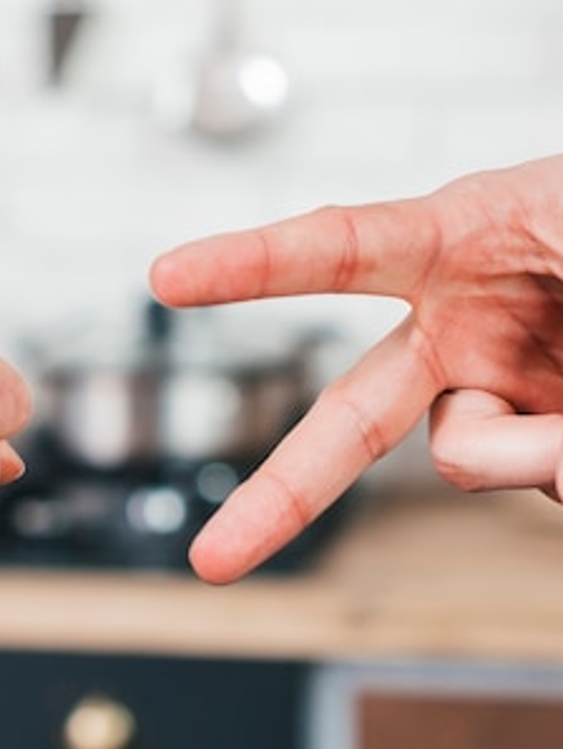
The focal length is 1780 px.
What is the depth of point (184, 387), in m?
1.824
